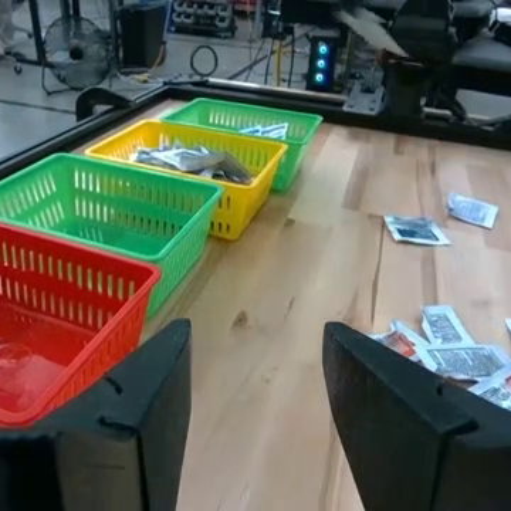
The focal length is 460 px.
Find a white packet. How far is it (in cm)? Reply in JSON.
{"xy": [440, 324], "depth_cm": 32.9}
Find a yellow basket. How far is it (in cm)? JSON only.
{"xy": [148, 128], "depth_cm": 51.0}
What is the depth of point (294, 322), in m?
0.327
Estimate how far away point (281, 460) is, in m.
0.237
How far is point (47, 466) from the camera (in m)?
0.035
